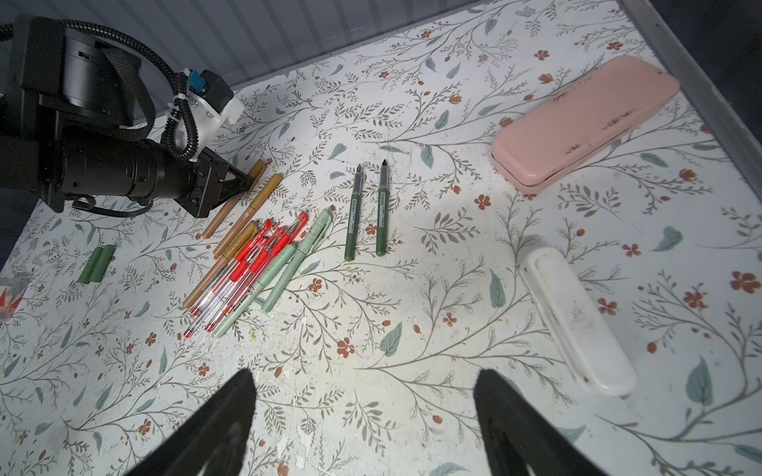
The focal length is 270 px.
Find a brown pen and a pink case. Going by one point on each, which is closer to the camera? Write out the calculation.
Brown pen: at (263, 195), depth ≈ 38.3 cm
Pink case: at (609, 101), depth ≈ 26.1 cm
Depths: 26.1 < 38.3
Closer: pink case
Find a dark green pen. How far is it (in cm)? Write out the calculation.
Location: (385, 169)
Edge pixels: (380, 256), (384, 159)
Apparent size = sqrt((384 - 380)^2 + (256 - 159)^2) = 97 px
Physical size ≈ 12.1 cm
Distance from the camera = focal length * physical size / apparent size = 270 * 12.1 / 97 = 33.7 cm
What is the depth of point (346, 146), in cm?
38.6
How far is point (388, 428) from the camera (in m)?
0.241
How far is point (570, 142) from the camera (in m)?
0.257
